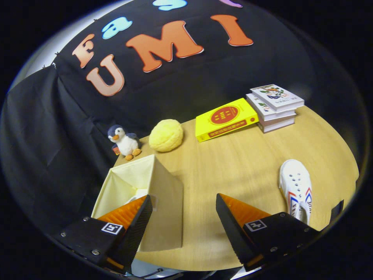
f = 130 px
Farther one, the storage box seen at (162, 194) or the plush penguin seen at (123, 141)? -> plush penguin
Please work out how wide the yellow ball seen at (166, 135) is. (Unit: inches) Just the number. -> 5.8
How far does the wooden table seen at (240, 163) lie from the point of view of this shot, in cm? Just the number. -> 36.1
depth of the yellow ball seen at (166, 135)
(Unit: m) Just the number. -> 0.514
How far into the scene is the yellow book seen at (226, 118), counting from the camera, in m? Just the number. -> 0.476
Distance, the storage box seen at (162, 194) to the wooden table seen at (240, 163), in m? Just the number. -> 0.251
